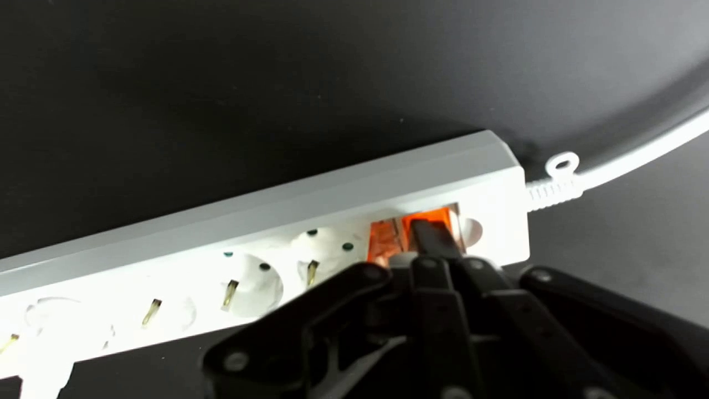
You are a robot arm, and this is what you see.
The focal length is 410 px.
Comparing the point at 614,287 with the point at 542,31, the nearer to the camera is the point at 542,31.
The point at 258,167 has a depth from the camera of 20 cm.
From the lens, the point at 124,197 is about 20 cm away.
The camera is separated from the point at 580,61 by 17 cm.
The point at 45,55 lies at roughly 17 cm from the camera.
The point at 345,206 sits 17 cm from the camera.
